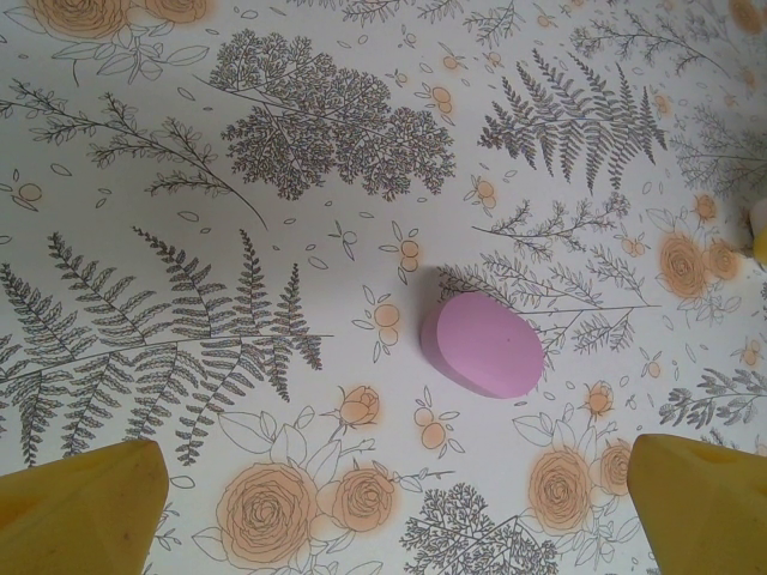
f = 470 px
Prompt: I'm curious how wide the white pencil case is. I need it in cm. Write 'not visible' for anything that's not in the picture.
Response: not visible

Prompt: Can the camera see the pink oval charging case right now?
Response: yes

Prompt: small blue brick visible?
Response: no

